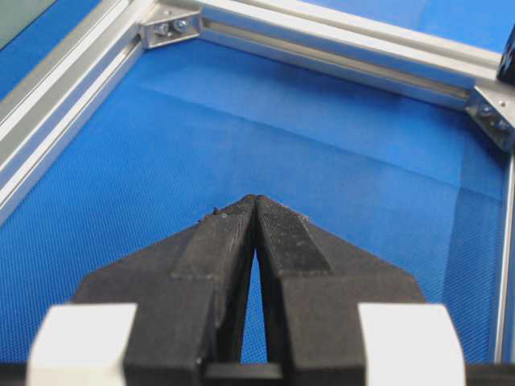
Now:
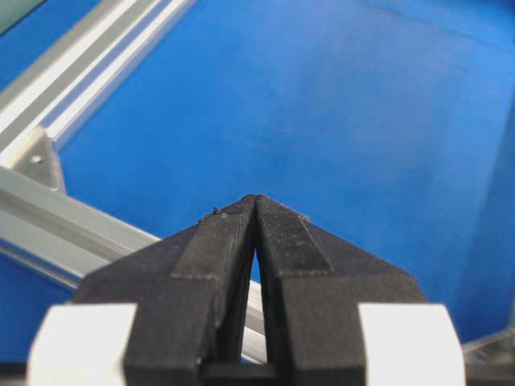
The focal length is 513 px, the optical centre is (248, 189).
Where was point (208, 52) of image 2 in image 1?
[91, 214]
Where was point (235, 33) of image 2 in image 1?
[126, 183]
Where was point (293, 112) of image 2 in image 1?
hidden
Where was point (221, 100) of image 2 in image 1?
hidden
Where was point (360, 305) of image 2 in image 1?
on the gripper
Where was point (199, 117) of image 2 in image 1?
hidden
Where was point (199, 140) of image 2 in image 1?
hidden
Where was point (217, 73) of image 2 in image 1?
[100, 246]
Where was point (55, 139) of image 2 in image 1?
out of view
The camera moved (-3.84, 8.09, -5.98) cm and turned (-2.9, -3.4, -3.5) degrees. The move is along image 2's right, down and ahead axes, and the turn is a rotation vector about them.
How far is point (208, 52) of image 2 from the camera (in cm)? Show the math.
In image 1: (91, 214)
Lens distortion: small
With the camera's turn undone = (91, 214) rotated by (2.9, 3.4, 3.5) degrees = (123, 179)
Shift in y = 179 - 52 = 127 px
Pixels from centre = 179 - 189 = -10 px
Depth = (focal length × move down - pixels from centre × move ahead) / shift = (513 × 8.09 - (-10) × (-5.98)) / 127 = (4150.17 - 59.8) / 127 = 4090.37 / 127 = 32.2 cm
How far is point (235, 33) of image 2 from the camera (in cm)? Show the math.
In image 1: (126, 183)
Lens distortion: small
With the camera's turn undone = (126, 183) rotated by (2.9, 3.4, 3.5) degrees = (159, 151)
Shift in y = 151 - 33 = 118 px
Pixels from centre = 151 - 189 = -38 px
Depth = (focal length × move down - pixels from centre × move ahead) / shift = (513 × 8.09 - (-38) × (-5.98)) / 118 = (4150.17 - 227.24) / 118 = 3922.93 / 118 = 33.2 cm
